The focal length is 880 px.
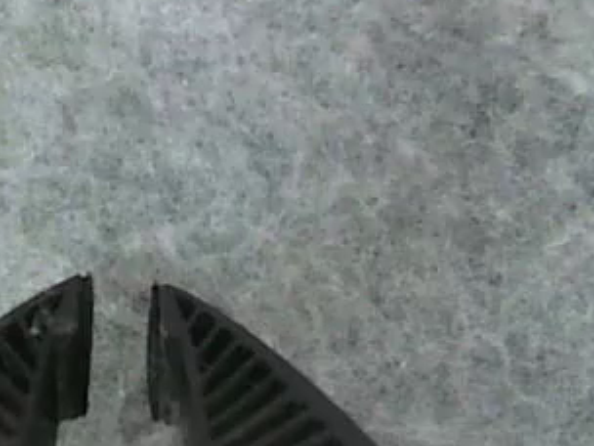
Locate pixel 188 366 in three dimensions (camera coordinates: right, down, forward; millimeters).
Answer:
(-13, 18, 109)

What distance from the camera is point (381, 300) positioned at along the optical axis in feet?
0.47

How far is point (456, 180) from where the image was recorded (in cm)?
14.6

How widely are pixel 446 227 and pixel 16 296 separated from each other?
69 mm

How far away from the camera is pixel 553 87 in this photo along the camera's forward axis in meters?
0.15

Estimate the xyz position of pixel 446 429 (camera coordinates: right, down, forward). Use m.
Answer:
(0.023, 0.032, 0.146)

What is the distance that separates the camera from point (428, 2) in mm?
145

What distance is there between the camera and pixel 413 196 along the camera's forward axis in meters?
0.14

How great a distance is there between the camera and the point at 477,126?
0.483 ft

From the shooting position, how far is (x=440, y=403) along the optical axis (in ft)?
0.48

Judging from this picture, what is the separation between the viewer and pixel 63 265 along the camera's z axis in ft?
0.43

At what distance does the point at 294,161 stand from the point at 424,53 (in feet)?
0.09

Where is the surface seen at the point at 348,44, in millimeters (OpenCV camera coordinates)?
(8, -29, 141)

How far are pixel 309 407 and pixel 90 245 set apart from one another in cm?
4.6

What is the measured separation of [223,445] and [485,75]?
7.8cm

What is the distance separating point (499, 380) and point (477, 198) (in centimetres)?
2.9

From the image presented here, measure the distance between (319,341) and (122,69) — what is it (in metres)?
0.05

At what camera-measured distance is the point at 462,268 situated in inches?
5.77
